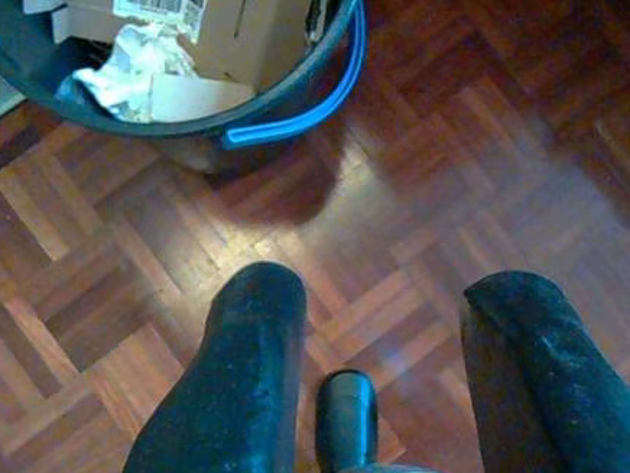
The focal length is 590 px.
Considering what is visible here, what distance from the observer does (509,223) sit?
678 millimetres

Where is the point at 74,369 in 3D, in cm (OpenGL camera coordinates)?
(-27.2, -15.2, -66.5)

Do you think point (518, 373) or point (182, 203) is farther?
point (182, 203)

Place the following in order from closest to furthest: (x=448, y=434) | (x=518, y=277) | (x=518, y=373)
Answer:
1. (x=518, y=373)
2. (x=518, y=277)
3. (x=448, y=434)

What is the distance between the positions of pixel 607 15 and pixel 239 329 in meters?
0.78

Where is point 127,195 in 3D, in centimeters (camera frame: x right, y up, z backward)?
(-21.5, 4.6, -68.7)

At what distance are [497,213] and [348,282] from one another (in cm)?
19.4

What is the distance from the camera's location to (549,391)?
0.215ft

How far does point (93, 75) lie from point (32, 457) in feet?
1.39

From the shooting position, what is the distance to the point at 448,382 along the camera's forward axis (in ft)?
2.16

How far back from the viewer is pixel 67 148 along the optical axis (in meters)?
0.69

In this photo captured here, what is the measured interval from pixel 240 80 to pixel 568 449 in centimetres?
52.0

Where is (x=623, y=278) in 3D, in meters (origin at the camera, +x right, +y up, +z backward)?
(0.367, -0.050, -0.669)

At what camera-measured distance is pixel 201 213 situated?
2.243 ft

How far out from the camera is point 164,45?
56.9cm

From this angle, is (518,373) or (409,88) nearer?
(518,373)

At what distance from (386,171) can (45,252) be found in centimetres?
40.5

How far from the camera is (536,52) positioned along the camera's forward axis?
69.8 centimetres

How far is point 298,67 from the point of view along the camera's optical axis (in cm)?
41.2

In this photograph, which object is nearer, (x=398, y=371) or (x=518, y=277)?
(x=518, y=277)

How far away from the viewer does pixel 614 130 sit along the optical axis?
0.69m

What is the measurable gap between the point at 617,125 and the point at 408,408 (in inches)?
16.63

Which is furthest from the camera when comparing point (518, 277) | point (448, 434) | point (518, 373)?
point (448, 434)
